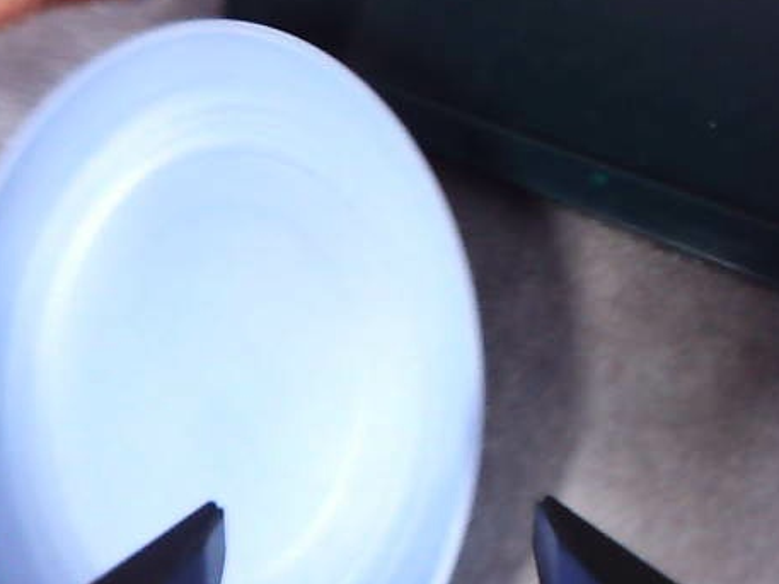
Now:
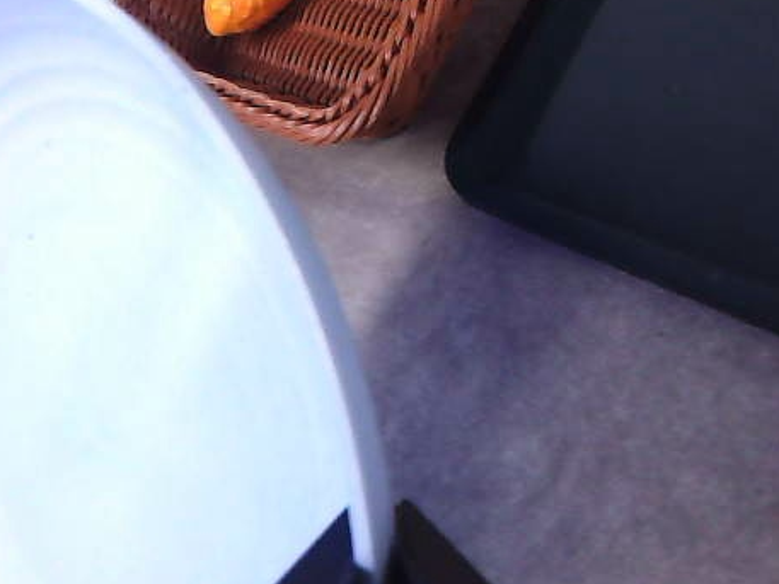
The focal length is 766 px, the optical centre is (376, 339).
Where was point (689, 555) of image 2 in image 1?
out of view
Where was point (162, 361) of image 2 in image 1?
out of view
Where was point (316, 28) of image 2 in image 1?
out of view
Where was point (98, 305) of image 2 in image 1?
out of view
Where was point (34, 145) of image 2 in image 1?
out of view
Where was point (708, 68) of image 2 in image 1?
out of view
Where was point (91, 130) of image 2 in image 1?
out of view
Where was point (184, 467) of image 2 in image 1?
out of view
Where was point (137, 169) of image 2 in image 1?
out of view
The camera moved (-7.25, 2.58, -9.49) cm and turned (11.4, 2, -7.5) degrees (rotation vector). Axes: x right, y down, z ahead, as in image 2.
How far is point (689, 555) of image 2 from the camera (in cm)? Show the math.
Match in image 1: out of view, so can't triangulate
Depth by eye ≈ 24.8 cm
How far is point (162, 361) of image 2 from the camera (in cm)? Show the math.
Match in image 1: out of view, so can't triangulate
Depth by eye ≈ 15.8 cm
